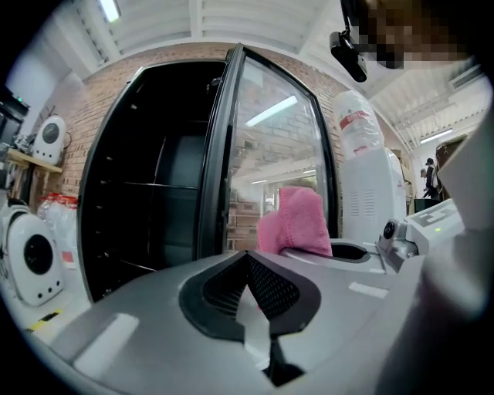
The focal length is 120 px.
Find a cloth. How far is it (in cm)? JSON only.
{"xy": [297, 225], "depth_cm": 11.1}
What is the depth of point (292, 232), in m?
0.111
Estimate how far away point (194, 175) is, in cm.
49.3
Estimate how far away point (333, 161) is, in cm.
31.0
